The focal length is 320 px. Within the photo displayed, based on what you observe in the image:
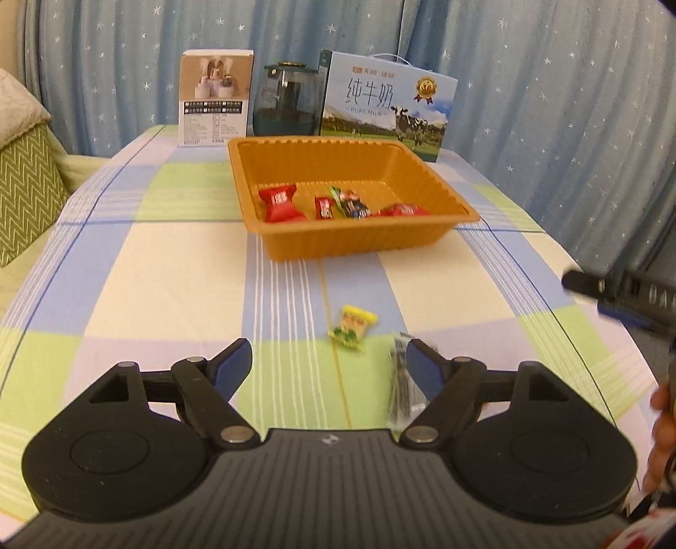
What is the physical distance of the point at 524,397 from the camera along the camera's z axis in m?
0.067

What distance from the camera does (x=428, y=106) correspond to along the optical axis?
1.860ft

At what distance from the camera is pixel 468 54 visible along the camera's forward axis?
2.100 ft

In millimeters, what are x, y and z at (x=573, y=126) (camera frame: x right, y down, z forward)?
(784, -452, 708)

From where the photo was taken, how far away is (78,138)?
89.8 cm

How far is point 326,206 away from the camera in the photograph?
0.377 metres

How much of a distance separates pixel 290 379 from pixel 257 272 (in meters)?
0.121

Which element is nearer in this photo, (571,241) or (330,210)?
(330,210)

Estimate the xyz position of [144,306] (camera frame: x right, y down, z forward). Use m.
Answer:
(-0.166, 0.035, 0.247)

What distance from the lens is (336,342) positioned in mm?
258

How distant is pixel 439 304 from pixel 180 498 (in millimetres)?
308

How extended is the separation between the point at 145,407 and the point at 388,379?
0.205 m

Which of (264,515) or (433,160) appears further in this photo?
(433,160)

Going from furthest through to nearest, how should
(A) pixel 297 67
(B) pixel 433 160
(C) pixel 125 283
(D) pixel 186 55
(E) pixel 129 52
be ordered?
(E) pixel 129 52 > (B) pixel 433 160 > (A) pixel 297 67 > (D) pixel 186 55 > (C) pixel 125 283

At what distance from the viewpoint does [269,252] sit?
1.015 ft

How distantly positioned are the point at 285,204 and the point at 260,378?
0.204 meters

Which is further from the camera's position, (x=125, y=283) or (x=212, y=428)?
(x=125, y=283)

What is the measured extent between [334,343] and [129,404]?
20.5cm

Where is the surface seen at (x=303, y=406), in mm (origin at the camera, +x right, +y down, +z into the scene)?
(-19, 99, 209)

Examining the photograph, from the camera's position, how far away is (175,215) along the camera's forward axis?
355 mm

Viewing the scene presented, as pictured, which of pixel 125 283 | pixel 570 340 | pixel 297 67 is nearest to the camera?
pixel 125 283

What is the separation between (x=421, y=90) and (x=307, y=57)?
15.32 inches

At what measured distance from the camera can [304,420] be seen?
20.0 cm
